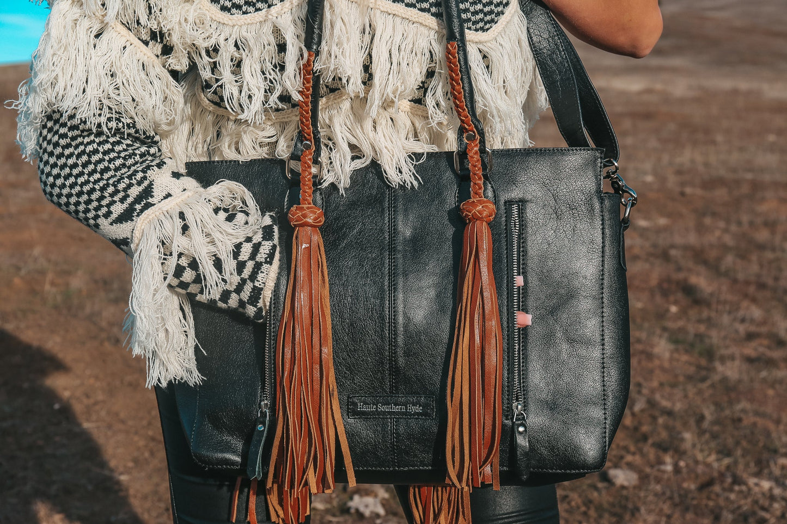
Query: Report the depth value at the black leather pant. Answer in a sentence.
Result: The camera is 1013 mm from the black leather pant.
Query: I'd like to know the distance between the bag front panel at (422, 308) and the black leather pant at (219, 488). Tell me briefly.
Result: Somewhere around 270 mm.
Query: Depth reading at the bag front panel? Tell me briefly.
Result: Somewhere near 951 mm.
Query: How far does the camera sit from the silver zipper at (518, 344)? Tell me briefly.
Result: Around 959 mm.
